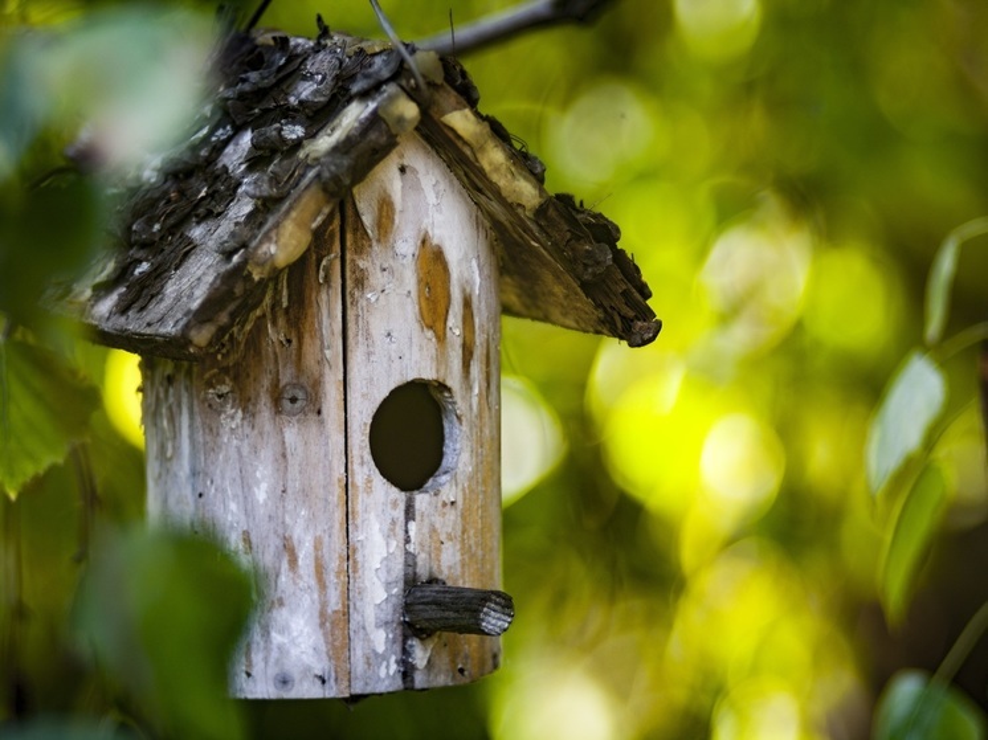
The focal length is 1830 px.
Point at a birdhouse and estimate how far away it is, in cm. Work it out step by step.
Pixel: (346, 350)
Edges: (346, 37), (351, 694)
Size in pixels = sqrt((351 - 346)^2 + (694 - 37)^2) = 657 px
Physical size: about 20.9 cm
Distance from the camera = focal length * physical size / size in pixels = 1830 * 20.9 / 657 = 58.2 cm
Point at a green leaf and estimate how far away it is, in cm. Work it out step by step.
Pixel: (911, 539)
Edges: (889, 620), (935, 463)
Size in pixels = sqrt((935 - 889)^2 + (620 - 463)^2) = 164 px
Physical size: about 5.5 cm
Distance from the camera = focal length * physical size / size in pixels = 1830 * 5.5 / 164 = 61.4 cm
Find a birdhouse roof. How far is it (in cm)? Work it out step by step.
Pixel: (303, 178)
Edges: (129, 197), (609, 221)
Size in pixels = sqrt((609 - 129)^2 + (221 - 197)^2) = 481 px
Physical size: about 15.1 cm
Distance from the camera = focal length * physical size / size in pixels = 1830 * 15.1 / 481 = 57.4 cm
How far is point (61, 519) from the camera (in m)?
0.70
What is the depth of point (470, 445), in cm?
60.8
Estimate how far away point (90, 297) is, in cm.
58.9
